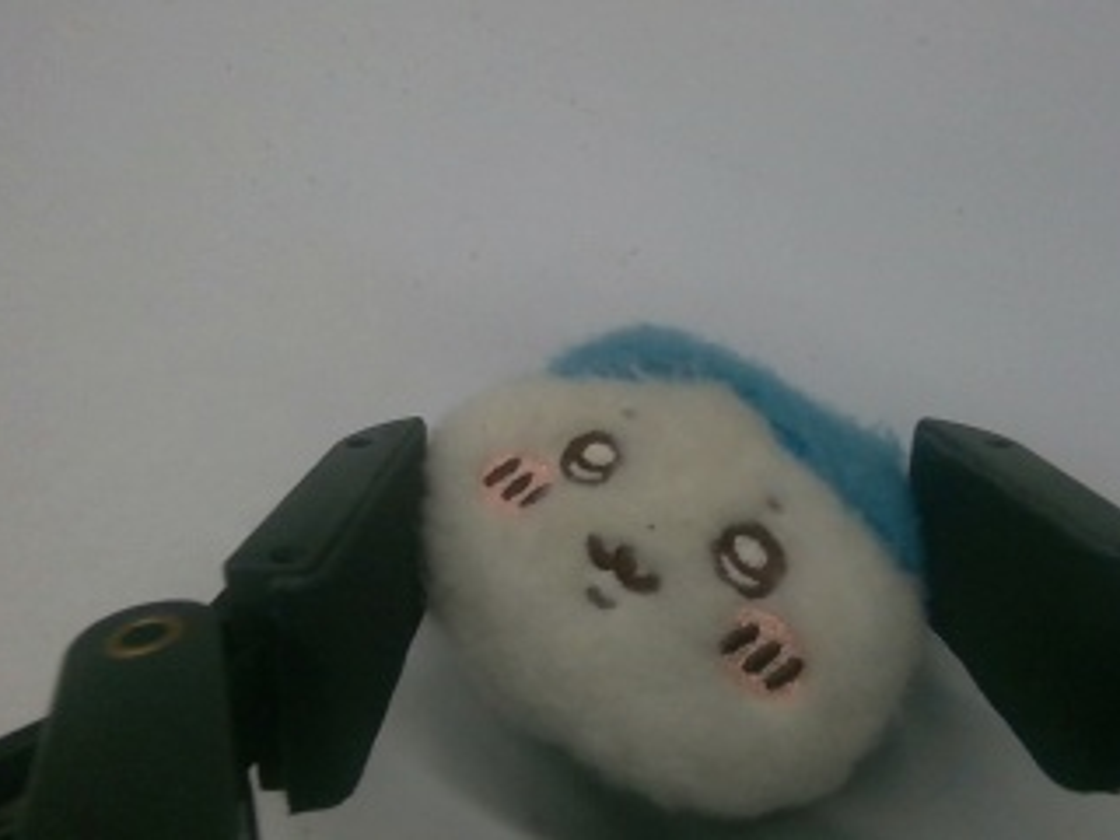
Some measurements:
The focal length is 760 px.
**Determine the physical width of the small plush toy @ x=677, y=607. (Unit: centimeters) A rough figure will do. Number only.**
6

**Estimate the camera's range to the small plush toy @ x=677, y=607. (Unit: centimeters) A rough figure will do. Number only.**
7

